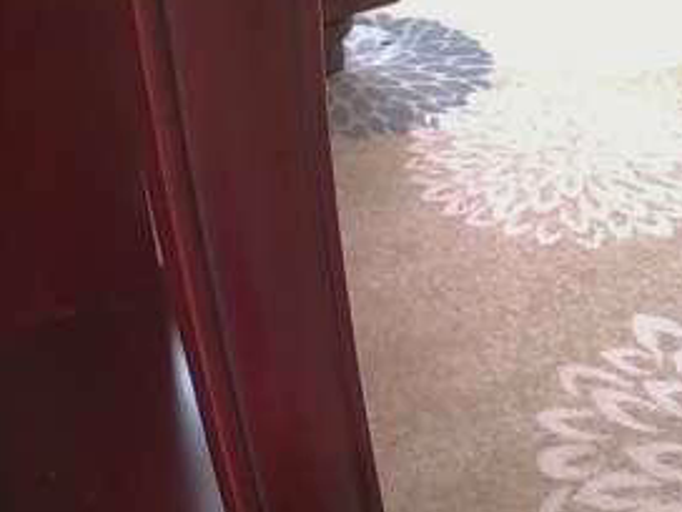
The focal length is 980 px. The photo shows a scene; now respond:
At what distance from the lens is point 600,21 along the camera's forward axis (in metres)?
1.343

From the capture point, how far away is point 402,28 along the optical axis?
53.38 inches

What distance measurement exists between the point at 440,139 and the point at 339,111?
14.1cm

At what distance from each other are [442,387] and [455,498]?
10.9 centimetres

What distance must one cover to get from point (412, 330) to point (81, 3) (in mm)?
369

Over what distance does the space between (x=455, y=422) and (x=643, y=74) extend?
0.643 meters

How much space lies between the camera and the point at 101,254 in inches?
30.51

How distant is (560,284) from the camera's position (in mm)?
887

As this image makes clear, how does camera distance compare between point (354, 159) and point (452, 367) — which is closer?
point (452, 367)

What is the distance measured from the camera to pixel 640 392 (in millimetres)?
776

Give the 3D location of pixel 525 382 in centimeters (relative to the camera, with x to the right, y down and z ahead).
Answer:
(14.5, 10.1, 78.3)

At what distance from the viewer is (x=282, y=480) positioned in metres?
0.418

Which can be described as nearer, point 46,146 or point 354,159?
point 46,146

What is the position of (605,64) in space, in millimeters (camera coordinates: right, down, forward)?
(319, -231, 1239)

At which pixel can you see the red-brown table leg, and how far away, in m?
(229, 159), 0.355 m

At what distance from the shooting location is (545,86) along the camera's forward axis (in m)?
1.196

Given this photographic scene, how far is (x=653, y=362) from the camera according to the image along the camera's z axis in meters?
0.804

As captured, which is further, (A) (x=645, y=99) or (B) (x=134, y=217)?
(A) (x=645, y=99)
